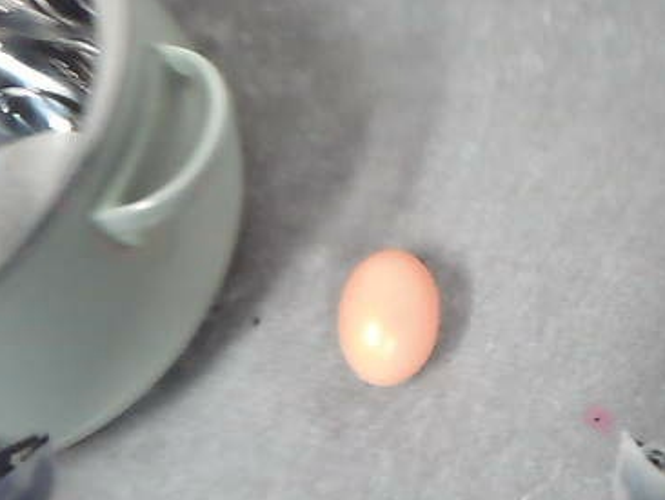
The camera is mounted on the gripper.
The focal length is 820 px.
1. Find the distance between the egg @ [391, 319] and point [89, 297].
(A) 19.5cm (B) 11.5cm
(B) 11.5cm
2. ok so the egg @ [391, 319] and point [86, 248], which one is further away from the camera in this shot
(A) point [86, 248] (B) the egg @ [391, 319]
(B) the egg @ [391, 319]
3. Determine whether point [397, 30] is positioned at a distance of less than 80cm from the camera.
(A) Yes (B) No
(A) Yes
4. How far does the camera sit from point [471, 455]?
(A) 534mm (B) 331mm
(B) 331mm
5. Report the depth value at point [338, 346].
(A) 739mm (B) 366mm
(B) 366mm
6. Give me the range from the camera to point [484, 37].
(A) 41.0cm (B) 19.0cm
(A) 41.0cm
